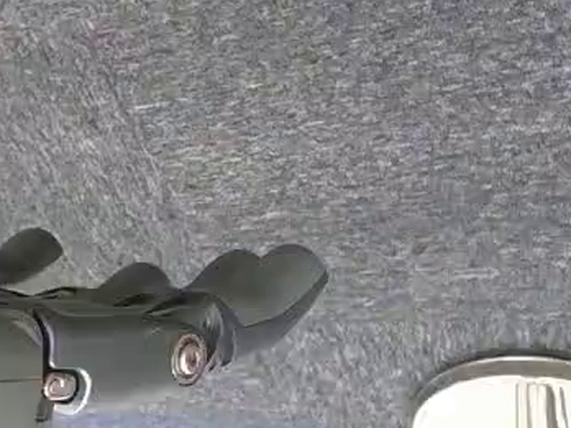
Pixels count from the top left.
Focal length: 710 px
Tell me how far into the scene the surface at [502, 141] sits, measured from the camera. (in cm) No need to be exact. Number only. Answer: 75
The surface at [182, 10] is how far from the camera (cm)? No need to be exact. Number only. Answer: 73
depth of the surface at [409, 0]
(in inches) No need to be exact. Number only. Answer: 27
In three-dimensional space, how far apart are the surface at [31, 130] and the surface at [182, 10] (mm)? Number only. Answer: 292
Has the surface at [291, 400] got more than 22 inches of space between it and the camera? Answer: Yep
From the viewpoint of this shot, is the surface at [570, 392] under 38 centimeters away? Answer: Nope
